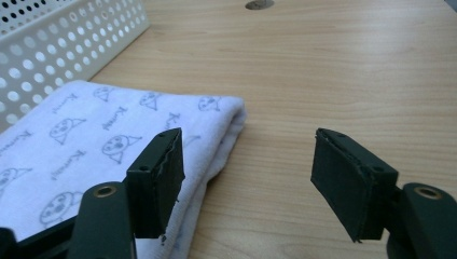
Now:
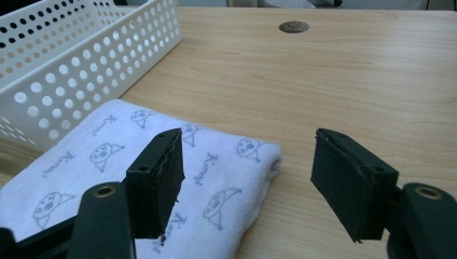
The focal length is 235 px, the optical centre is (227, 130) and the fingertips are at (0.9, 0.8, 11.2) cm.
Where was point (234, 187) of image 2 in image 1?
[194, 135]
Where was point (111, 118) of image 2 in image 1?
[72, 96]
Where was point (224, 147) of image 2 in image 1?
[186, 105]
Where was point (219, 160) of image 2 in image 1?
[181, 117]
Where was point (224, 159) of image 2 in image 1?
[186, 115]
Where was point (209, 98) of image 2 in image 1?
[176, 74]
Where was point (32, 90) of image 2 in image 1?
out of view
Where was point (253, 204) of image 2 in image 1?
[214, 150]
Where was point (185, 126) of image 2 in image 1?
[149, 94]
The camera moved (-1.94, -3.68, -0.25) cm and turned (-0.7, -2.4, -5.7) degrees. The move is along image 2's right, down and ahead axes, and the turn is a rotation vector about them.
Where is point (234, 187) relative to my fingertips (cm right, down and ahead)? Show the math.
Same point in image 1: (194, 135)
Lens distortion: small
Corrected for the turn = (194, 135) rotated by (0.7, 2.4, 5.7) degrees = (204, 129)
Parallax in y = 129 - 187 = -58 px
Pixels from centre = 129 - 130 = -1 px
Depth = (focal length × move down - pixels from centre × move ahead) / parallax = (235 × (-3.68) - (-1) × (-0.25)) / (-58) = (-864.8 - 0.25) / (-58) = -865.05 / (-58) = 14.9 cm
Right of the camera = (x - centre x) × depth / focal length = (234 - 227) × 14.9 / 235 = 0.4 cm
Down from the camera = (y - centre y) × depth / focal length = (187 - 130) × 14.9 / 235 = 3.6 cm
From the fingertips = (right, down, depth) - fingertips = (0.4, 3.6, 14.9) - (0.9, 0.8, 11.2) = (-0.5, 2.8, 3.7) cm
Would closing now pinch that exact spot? no
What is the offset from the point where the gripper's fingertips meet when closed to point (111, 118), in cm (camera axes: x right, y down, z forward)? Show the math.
Same point in image 1: (72, 96)
Lens distortion: small
Corrected for the turn = (72, 96) rotated by (0.7, 2.4, 5.7) degrees = (90, 80)
Parallax in y = 80 - 118 = -38 px
Pixels from centre = 80 - 130 = -50 px
Depth = (focal length × move down - pixels from centre × move ahead) / parallax = (235 × (-3.68) - (-50) × (-0.25)) / (-38) = (-864.8 - 12.5) / (-38) = -877.3 / (-38) = 23.1 cm
Right of the camera = (x - centre x) × depth / focal length = (111 - 227) × 23.1 / 235 = -11.4 cm
Down from the camera = (y - centre y) × depth / focal length = (118 - 130) × 23.1 / 235 = -1.2 cm
From the fingertips = (right, down, depth) - fingertips = (-11.4, -1.2, 23.1) - (0.9, 0.8, 11.2) = (-12.3, -2.0, 11.9) cm
Would closing now pinch that exact spot? no
